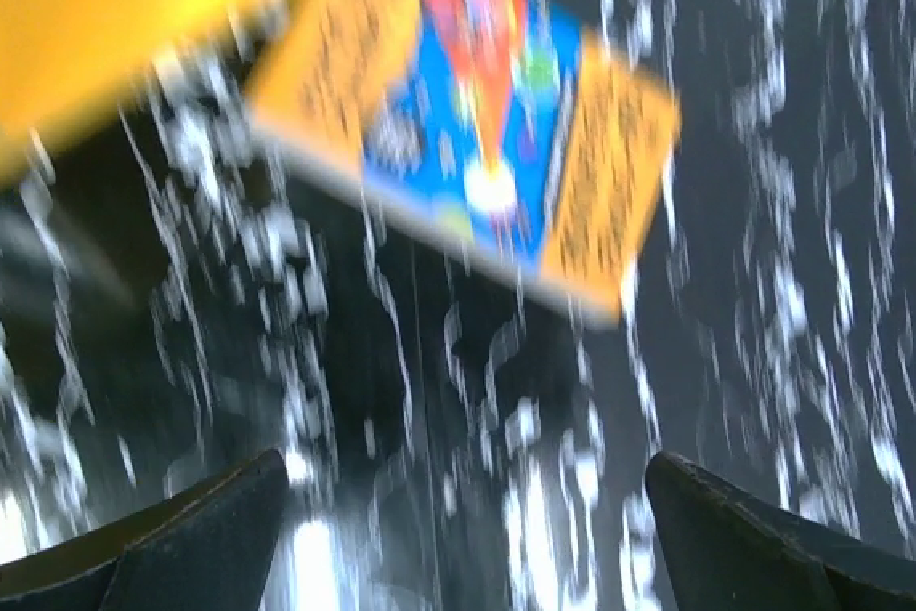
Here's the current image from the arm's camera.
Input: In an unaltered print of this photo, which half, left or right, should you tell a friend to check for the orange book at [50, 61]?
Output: left
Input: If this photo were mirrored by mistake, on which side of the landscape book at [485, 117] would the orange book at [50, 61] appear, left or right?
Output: right
